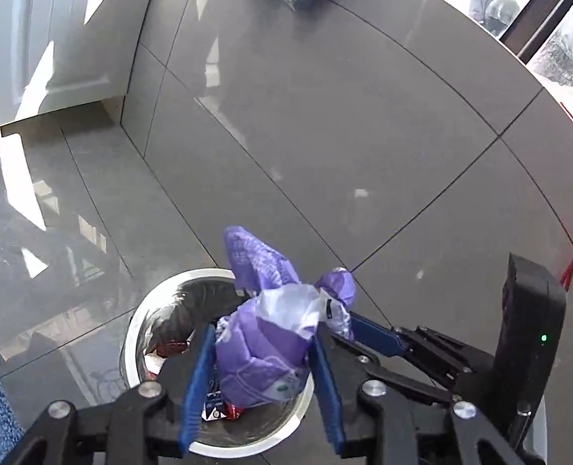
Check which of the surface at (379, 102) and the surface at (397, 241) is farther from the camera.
surface at (397, 241)
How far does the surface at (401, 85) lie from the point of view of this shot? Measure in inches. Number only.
12.9
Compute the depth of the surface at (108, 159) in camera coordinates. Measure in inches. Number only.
30.0
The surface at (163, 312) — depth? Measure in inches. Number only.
15.2
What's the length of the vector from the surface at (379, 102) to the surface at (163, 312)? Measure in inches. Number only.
15.5
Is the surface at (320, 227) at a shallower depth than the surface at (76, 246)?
yep
